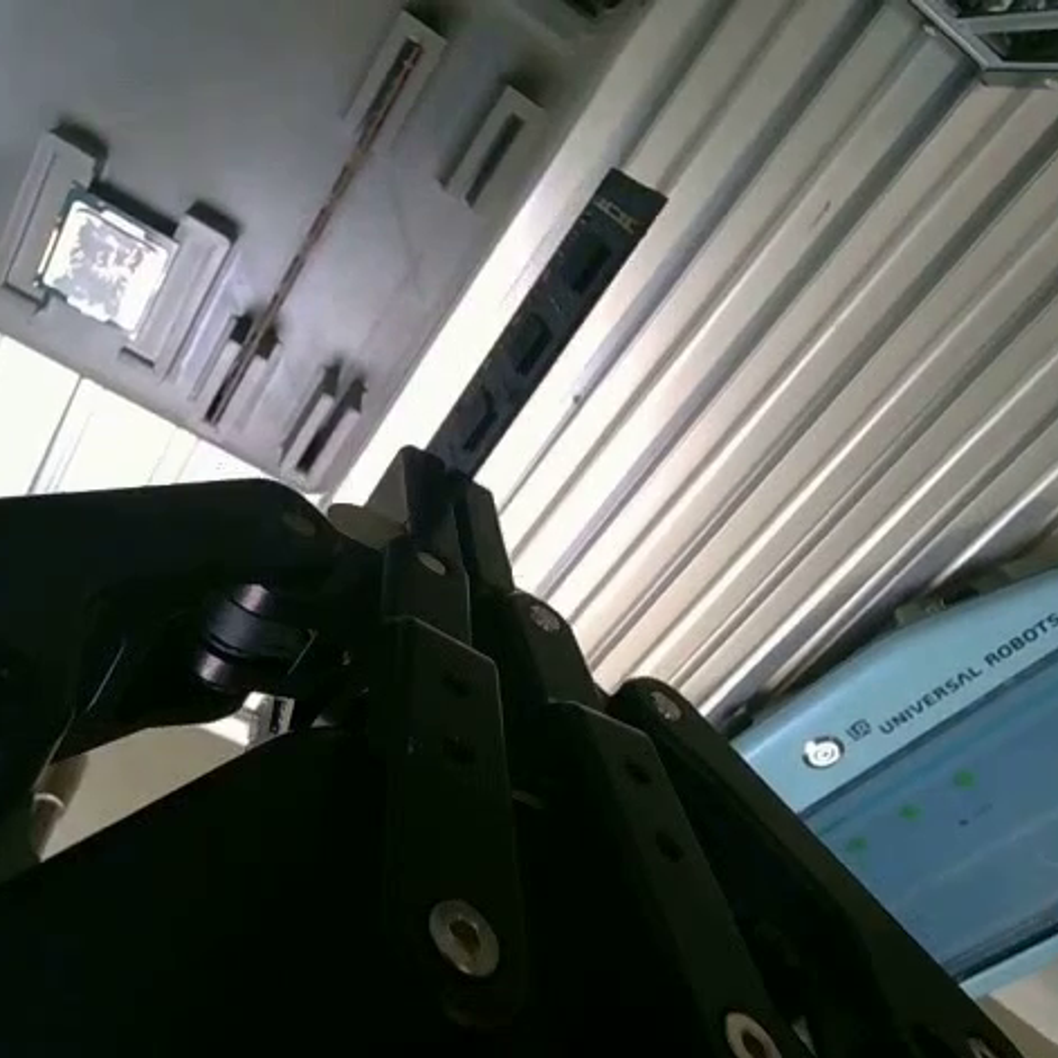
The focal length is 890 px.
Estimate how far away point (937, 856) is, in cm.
41.0
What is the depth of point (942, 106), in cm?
28.5
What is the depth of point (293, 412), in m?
0.324
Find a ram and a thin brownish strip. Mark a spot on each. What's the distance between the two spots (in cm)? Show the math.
Ram: pixel (553, 313), depth ≈ 14.1 cm
Thin brownish strip: pixel (324, 216), depth ≈ 29.3 cm
Offset across the image ≈ 8.6 cm
Depth offset = 29.3 - 14.1 = 15.2 cm
Straight-line distance = √(offset across the image² + depth offset²) = √(8.6² + 15.2²) = 17.5 cm
